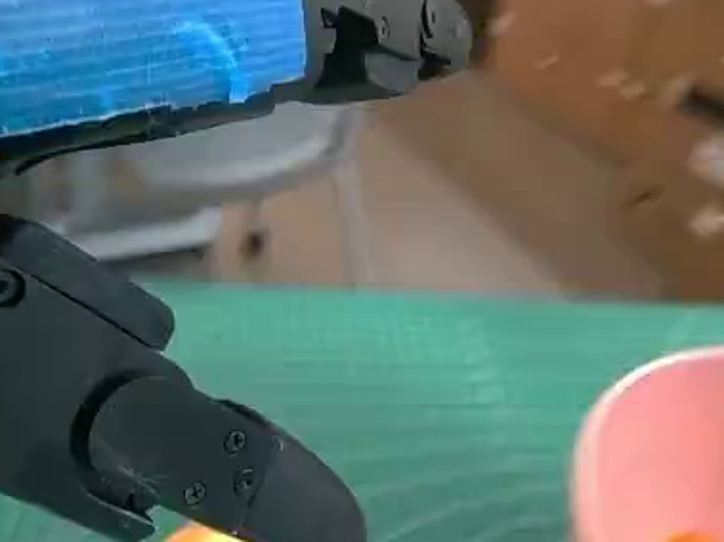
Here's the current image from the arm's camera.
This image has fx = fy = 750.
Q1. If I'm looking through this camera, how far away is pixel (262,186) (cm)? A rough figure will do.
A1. 107 centimetres.

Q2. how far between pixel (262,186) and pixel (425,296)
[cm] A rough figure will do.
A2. 64 centimetres.

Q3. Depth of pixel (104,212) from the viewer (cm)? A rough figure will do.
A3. 103 centimetres.

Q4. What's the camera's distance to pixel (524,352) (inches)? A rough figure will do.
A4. 17 inches.

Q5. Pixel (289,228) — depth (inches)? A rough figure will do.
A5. 64 inches.

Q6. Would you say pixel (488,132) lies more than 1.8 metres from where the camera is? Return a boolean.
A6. True

